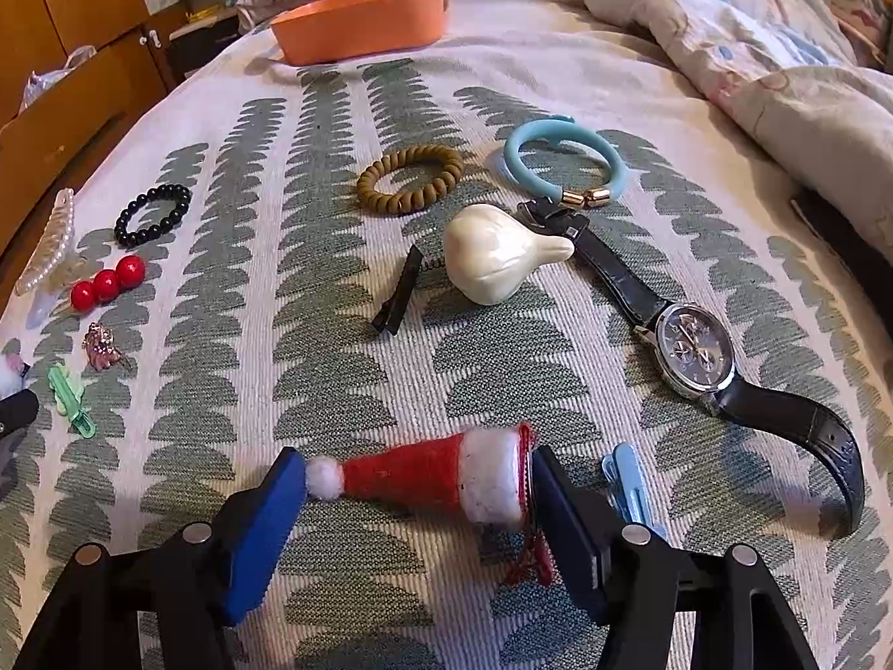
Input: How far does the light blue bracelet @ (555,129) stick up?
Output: 2.6 cm
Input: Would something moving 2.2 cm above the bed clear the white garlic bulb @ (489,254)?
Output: Nope
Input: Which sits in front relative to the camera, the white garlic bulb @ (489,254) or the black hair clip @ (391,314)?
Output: The white garlic bulb
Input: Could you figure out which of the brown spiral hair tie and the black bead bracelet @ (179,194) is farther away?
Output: The black bead bracelet
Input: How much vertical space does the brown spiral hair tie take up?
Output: 1.8 cm
